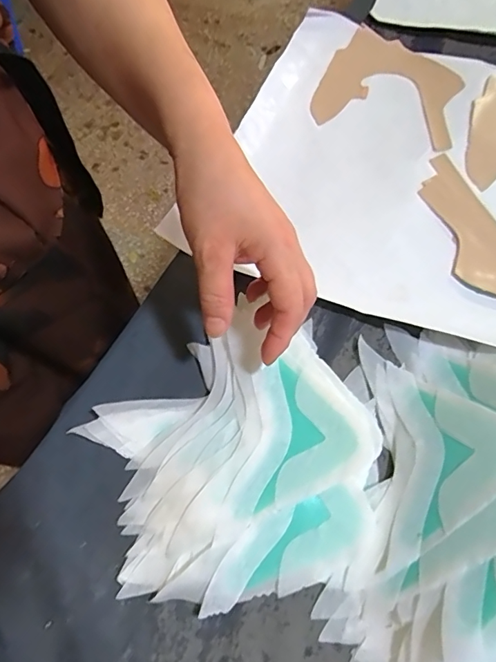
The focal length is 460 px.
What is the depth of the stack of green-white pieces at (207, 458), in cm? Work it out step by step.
Opposite edges: (117, 598), (373, 412)
Actual span ≈ 23.4 cm
Span in the image = √((373 - 117)² + (598 - 412)²) = 316 px
Distance = focal length · actual span / span in the image = 460 · 23.4 / 316 = 34.1 cm
